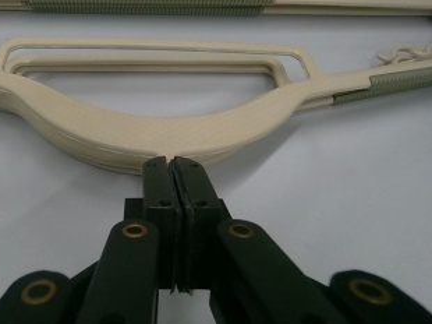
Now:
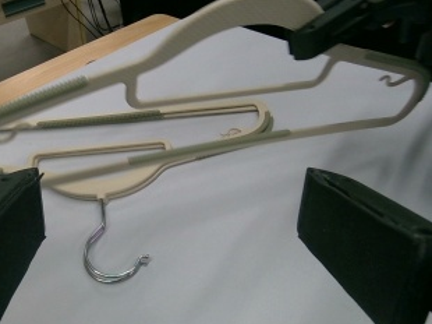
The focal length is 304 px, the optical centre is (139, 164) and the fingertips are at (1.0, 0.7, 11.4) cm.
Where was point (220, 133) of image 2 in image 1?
[379, 56]
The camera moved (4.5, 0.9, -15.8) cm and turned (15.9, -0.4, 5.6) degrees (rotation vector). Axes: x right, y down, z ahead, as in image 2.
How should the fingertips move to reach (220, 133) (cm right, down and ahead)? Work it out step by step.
In image 1: (379, 56)
Lens distortion: small
Without the rotation = (379, 56) rotated by (-15.9, 0.4, -5.6) degrees = (360, 123)
Shift in x = 360 − 220 = 140 px
Pixels from centre = 360 − 139 = 221 px
Depth = (focal length × move right − pixels from centre × move ahead) ÷ shift = (304 × 4.5 − 221 × (-15.8)) ÷ 140 = (1368 − (-3491.8)) ÷ 140 = 4859.8 ÷ 140 = 34.7 cm
Right of the camera = (x − centre x) × depth ÷ focal length = (220 − 139) × 34.7 ÷ 304 = 9.2 cm
Down from the camera = (y − centre y) × depth ÷ focal length = (133 − 164) × 34.7 ÷ 304 = -3.5 cm
Offset = (right, down, depth) − fingertips = (9.2, -3.5, 34.7) − (1.0, 0.7, 11.4) = (8.2, -4.2, 23.3) cm
Would the fingertips close on that exact spot? no
